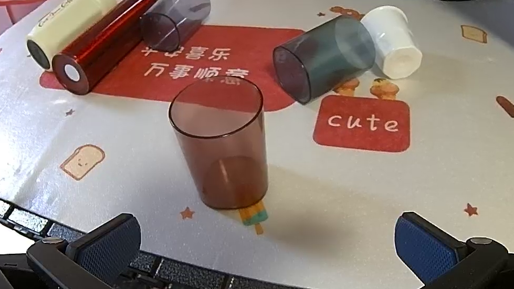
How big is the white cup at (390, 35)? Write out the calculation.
True size ≈ 8.5 cm
Opposite edges: (378, 7), (407, 76)
Size in the image = √((407 - 378)² + (76 - 7)²) = 75 px
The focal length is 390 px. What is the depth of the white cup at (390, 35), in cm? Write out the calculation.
Distance = focal length · true size / size in the image = 390 · 8.5 / 75 = 44.2 cm
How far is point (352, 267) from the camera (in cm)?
27.2
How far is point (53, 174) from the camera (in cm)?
35.8
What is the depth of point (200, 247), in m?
0.295
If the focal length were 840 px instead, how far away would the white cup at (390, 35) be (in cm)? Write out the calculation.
Distance = focal length · true size / size in the image = 840 · 8.5 / 75 = 95.2 cm
